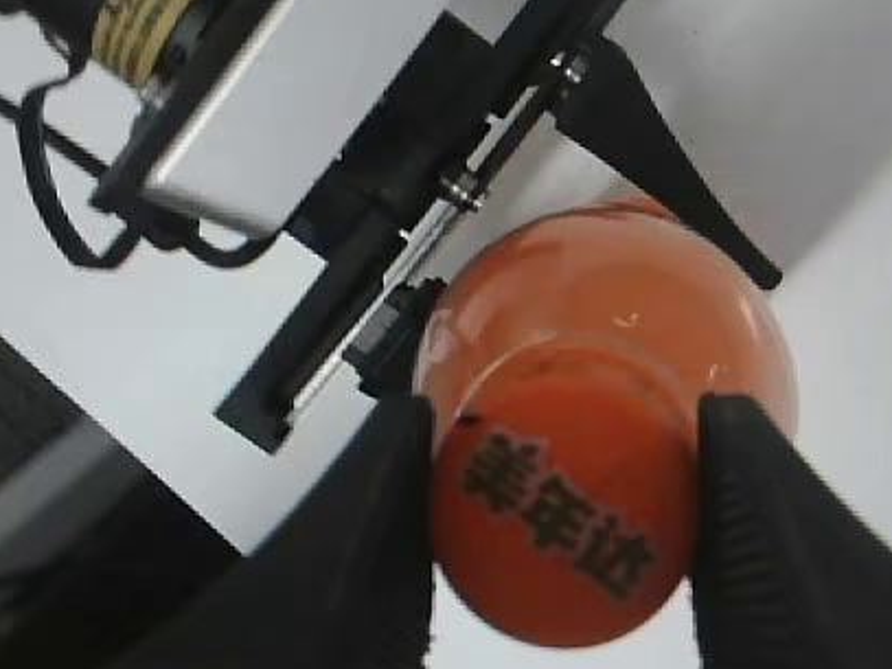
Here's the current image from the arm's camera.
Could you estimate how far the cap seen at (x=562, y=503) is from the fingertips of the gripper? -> 1.3 centimeters
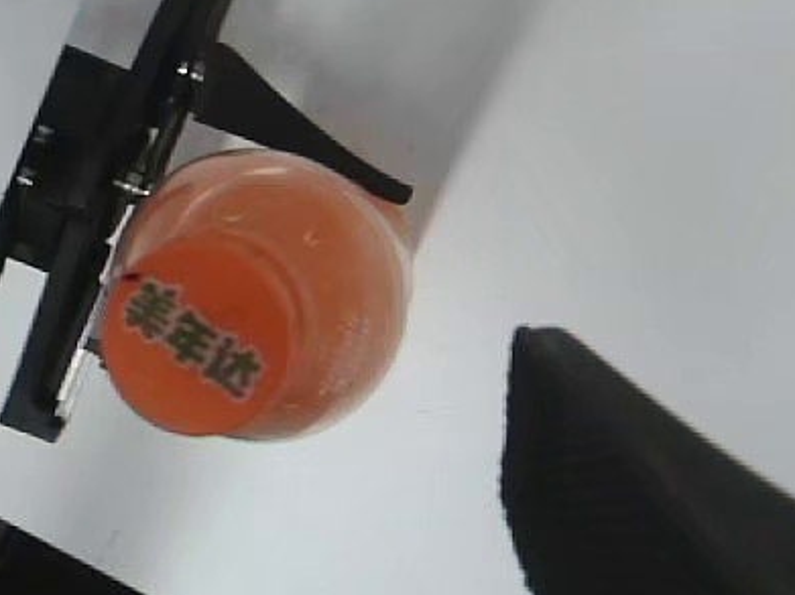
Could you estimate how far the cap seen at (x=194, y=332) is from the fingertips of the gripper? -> 2.4 centimeters
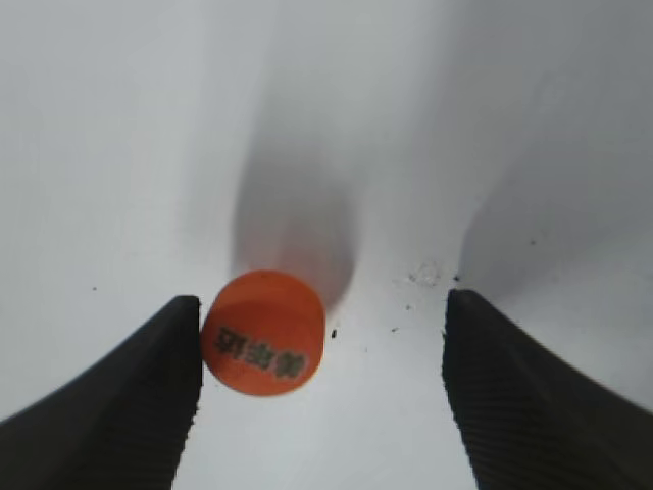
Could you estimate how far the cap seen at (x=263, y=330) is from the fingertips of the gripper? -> 2.4 centimeters
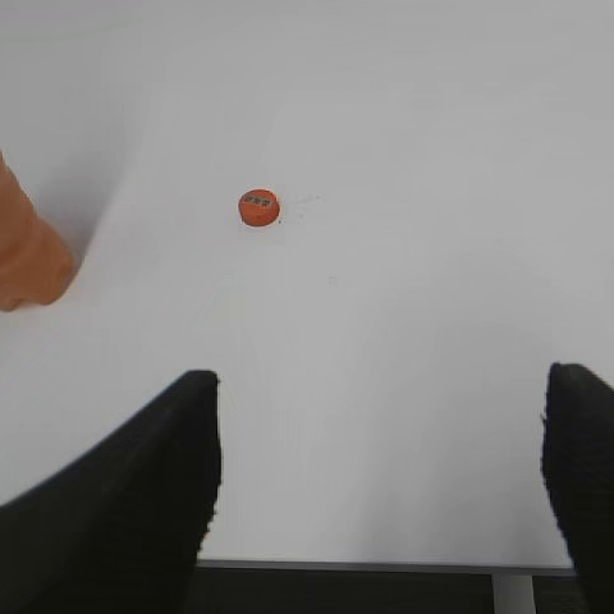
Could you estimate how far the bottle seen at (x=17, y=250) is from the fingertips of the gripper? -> 37.8 centimeters
